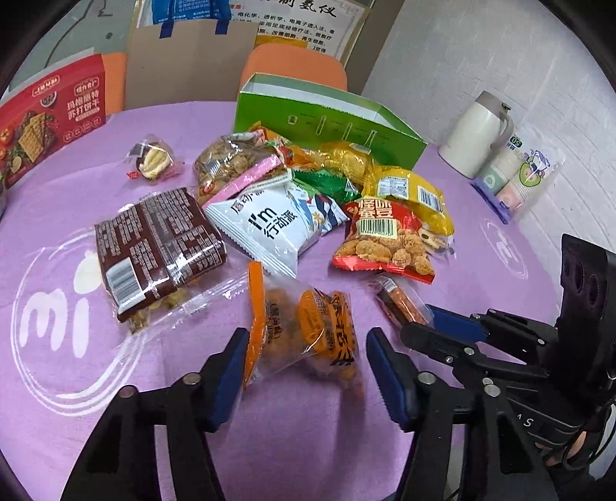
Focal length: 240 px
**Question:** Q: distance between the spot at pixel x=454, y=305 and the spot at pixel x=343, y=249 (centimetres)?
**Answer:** 13.2 centimetres

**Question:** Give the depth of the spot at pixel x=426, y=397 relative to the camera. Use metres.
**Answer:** 0.066 metres

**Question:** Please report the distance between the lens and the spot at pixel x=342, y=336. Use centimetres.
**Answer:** 11.9 centimetres

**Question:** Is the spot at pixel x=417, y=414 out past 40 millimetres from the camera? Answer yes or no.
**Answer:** yes

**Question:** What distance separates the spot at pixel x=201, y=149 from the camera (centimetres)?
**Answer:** 23.7 centimetres

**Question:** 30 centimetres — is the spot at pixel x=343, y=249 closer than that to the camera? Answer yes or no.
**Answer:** yes

